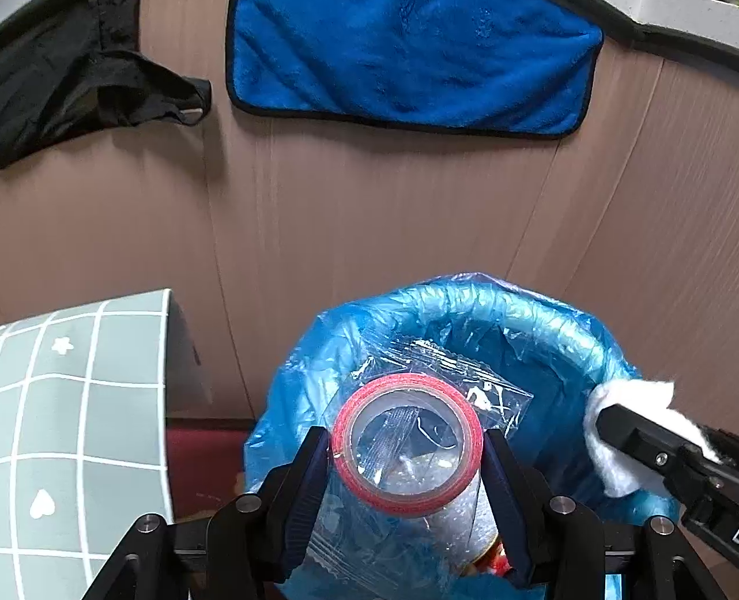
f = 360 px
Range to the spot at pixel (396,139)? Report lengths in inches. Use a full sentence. In this image, the depth of the spot at pixel (396,139) is roughly 12.3 inches.
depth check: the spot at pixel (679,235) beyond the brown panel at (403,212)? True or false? false
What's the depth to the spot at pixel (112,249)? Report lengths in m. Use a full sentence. The camera is separated from the spot at pixel (112,249) by 0.327 metres.
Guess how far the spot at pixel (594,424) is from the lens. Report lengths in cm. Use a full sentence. Along the camera's viewing axis, the spot at pixel (594,424) is 12.8 centimetres out.
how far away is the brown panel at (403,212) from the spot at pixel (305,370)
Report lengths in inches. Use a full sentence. A string stretched from the spot at pixel (305,370) to the brown panel at (403,212) would measure 9.5 inches.
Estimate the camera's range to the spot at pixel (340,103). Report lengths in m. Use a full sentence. The camera is separated from the spot at pixel (340,103) by 0.270 metres.
